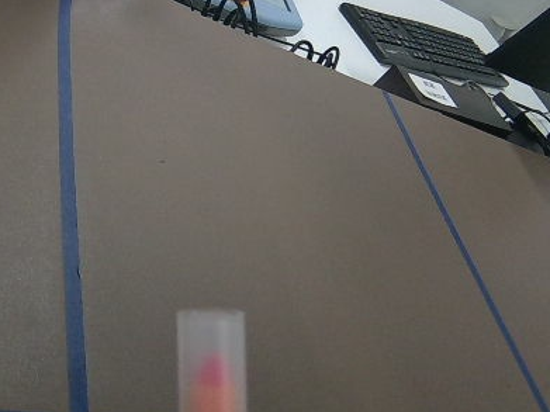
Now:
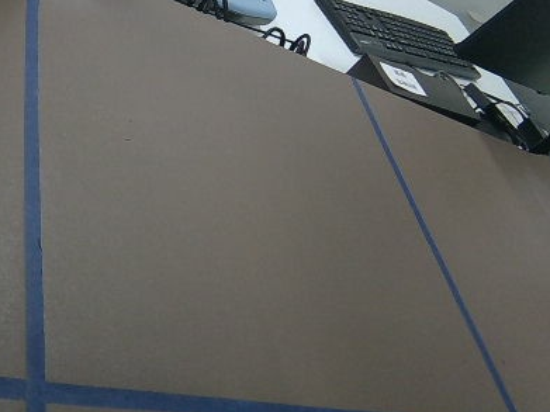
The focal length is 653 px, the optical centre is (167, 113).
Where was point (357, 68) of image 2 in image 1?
[386, 79]
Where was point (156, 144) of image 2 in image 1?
[191, 165]
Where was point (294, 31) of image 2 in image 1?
[322, 43]
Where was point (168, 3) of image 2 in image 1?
[196, 18]
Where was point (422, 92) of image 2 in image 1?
[452, 103]
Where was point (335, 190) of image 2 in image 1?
[370, 209]
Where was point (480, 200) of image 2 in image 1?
[516, 215]
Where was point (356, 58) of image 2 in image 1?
[384, 68]
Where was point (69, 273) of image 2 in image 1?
[109, 303]
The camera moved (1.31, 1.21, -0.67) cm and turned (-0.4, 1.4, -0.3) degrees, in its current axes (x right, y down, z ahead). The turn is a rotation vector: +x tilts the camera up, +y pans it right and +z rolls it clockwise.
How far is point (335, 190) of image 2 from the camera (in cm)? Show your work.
Same point in image 1: (370, 209)
Lens distortion: small
Without the rotation = (370, 209) rotated by (0.4, -1.4, 0.3) degrees = (352, 205)
Disparity in x = 352 - 335 = 17 px
Pixels from centre = 352 - 167 = 185 px
Depth = (focal length * move right - pixels from centre * move ahead) / disparity = (653 * 1.31 - 185 * (-0.67)) / 17 = (855.43 - (-123.95)) / 17 = 979.38 / 17 = 57.6 cm
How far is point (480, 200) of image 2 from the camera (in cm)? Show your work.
Same point in image 1: (516, 215)
Lens distortion: small
Without the rotation = (516, 215) rotated by (0.4, -1.4, 0.3) degrees = (495, 211)
Disparity in x = 495 - 480 = 15 px
Pixels from centre = 495 - 167 = 328 px
Depth = (focal length * move right - pixels from centre * move ahead) / disparity = (653 * 1.31 - 328 * (-0.67)) / 15 = (855.43 - (-219.76)) / 15 = 1075.19 / 15 = 71.7 cm
